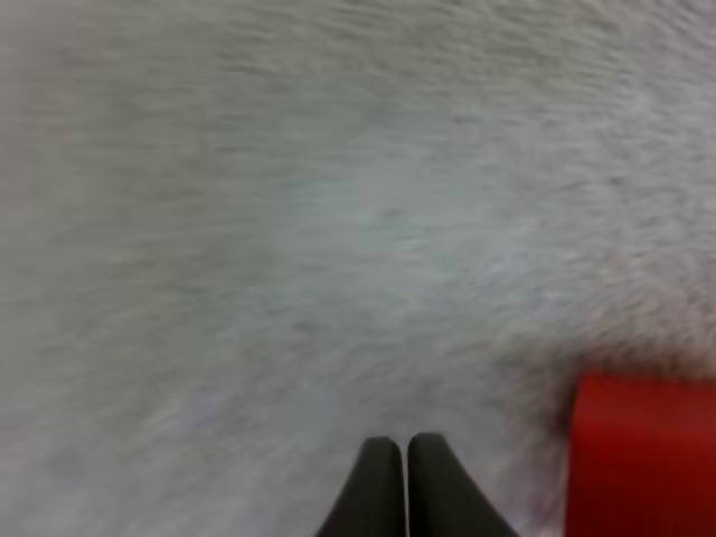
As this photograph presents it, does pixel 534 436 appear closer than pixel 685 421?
No

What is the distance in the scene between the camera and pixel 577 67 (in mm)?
130

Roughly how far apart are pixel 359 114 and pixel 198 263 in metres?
0.047

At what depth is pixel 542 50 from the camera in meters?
0.131

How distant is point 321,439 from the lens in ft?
0.494

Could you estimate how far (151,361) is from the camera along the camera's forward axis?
15.4 cm

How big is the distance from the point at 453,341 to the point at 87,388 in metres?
0.085

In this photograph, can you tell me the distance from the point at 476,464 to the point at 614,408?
0.135 ft

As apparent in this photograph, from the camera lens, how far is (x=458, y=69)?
0.134 meters

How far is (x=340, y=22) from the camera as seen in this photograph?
0.136 metres

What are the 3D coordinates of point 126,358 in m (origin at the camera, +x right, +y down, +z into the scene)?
(-0.056, 0.018, 0.155)

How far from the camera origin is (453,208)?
138 mm

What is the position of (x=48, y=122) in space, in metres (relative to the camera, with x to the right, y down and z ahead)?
(-0.070, -0.034, 0.149)

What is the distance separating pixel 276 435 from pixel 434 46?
3.50 inches

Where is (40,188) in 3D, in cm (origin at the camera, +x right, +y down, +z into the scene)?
(-7.3, -2.0, 15.2)

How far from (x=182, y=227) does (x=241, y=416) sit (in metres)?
0.044

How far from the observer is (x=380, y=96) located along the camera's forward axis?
13.7cm

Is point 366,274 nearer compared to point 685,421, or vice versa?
point 685,421

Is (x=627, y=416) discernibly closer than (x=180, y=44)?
Yes

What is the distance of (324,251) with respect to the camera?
5.67 inches
